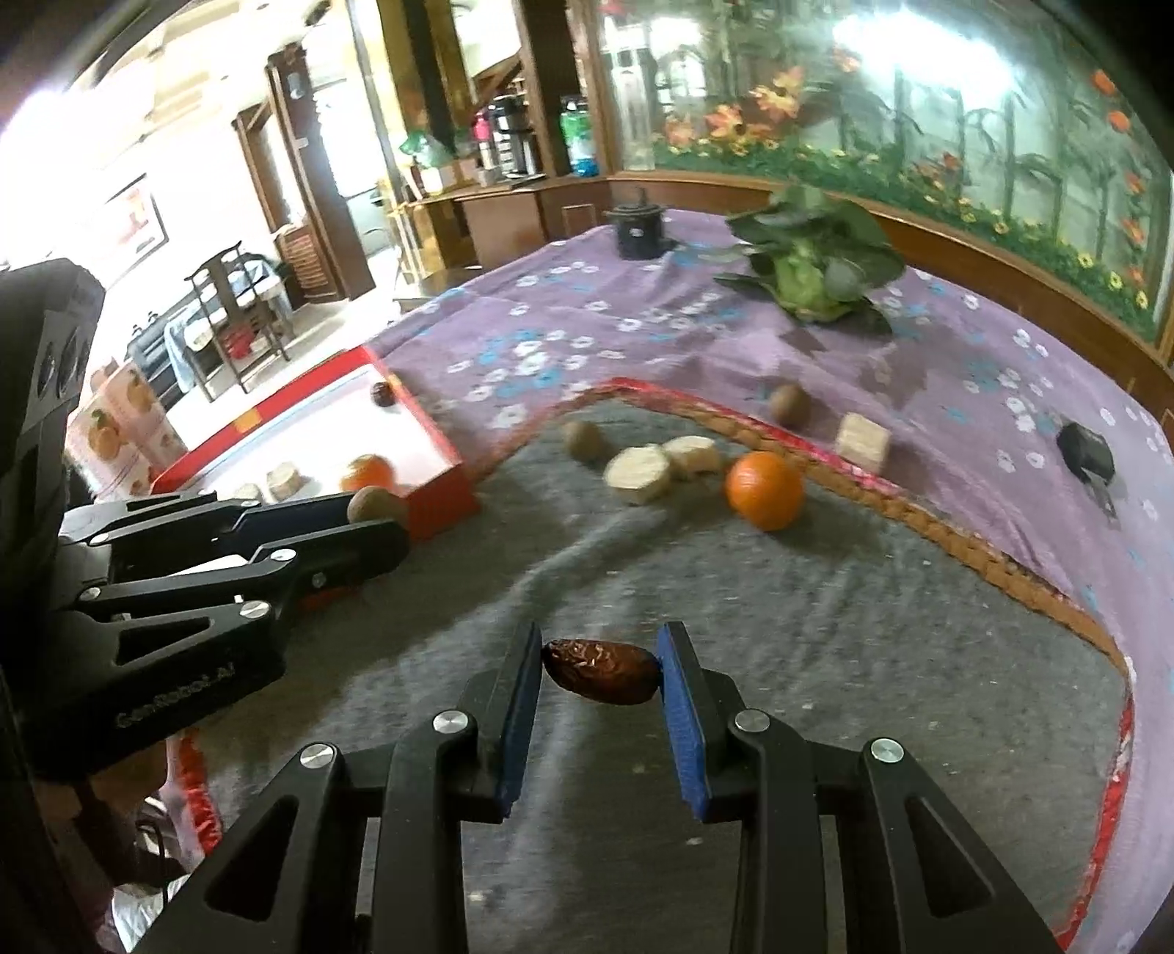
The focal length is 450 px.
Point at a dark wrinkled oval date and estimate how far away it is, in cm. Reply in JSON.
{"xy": [601, 681], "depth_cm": 11.0}
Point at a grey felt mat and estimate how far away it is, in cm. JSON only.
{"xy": [808, 624], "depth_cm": 17.0}
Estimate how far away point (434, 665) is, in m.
0.178
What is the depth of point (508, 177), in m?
1.381
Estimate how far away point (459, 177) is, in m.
1.510
